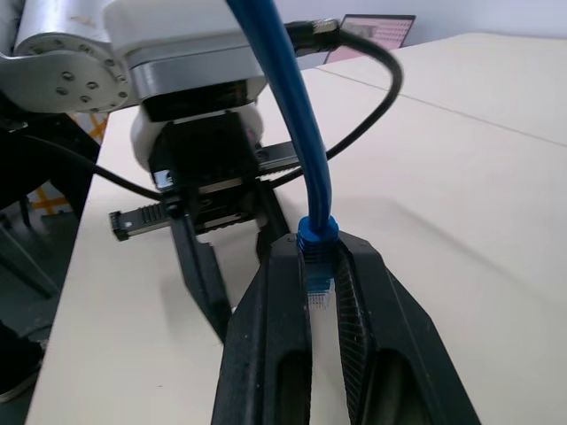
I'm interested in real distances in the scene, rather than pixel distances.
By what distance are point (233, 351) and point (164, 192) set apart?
0.101m

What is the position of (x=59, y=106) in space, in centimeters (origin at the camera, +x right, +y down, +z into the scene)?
(-12.1, -5.9, 19.4)

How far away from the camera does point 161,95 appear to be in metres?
0.117

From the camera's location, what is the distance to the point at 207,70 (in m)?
0.112

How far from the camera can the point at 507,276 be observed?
0.579 feet

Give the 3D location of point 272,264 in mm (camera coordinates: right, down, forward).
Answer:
(-1, 11, 75)

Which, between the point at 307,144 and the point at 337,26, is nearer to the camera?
the point at 307,144

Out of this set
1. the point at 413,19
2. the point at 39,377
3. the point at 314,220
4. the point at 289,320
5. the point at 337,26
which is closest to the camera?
the point at 289,320

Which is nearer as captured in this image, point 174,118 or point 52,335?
point 174,118

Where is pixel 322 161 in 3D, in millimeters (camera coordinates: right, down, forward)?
(9, -10, 71)

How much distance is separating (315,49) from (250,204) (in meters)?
0.077

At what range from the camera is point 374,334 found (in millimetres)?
60

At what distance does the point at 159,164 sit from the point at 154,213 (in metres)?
0.029

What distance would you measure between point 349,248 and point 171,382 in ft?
0.374

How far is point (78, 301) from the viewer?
207mm

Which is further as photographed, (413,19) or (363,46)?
(413,19)

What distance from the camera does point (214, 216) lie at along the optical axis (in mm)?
176

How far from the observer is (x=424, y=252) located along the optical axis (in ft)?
0.653

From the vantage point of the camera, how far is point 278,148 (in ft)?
0.575

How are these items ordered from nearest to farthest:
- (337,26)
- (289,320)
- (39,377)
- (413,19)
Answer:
(289,320) → (337,26) → (39,377) → (413,19)

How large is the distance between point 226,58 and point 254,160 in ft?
0.168

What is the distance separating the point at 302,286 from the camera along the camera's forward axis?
6.9 cm
